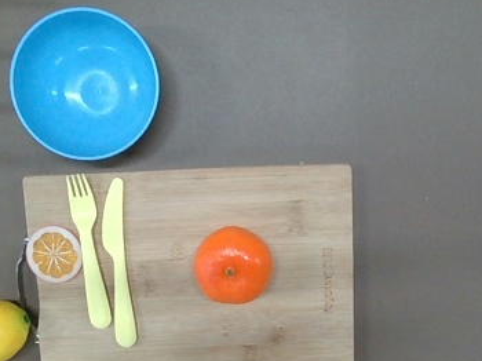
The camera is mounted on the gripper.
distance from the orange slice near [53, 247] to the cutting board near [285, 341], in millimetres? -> 256 mm
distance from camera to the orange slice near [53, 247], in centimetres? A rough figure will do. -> 54 cm
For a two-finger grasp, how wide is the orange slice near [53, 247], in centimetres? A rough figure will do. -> 5 cm
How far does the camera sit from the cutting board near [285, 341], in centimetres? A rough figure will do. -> 56 cm
